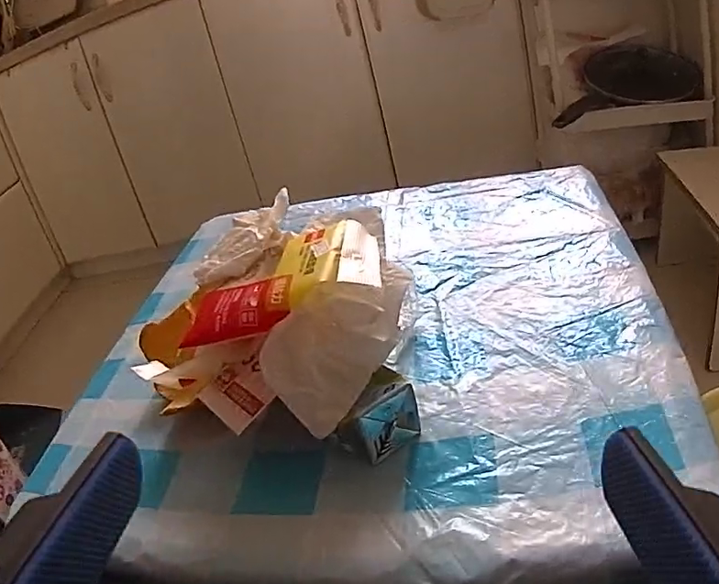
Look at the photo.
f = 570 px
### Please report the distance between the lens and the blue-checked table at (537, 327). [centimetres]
41.3 cm

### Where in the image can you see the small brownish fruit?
I can't spot any small brownish fruit.

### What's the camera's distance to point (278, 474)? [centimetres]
35.0 cm

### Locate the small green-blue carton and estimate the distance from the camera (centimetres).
(381, 428), 33.4 cm

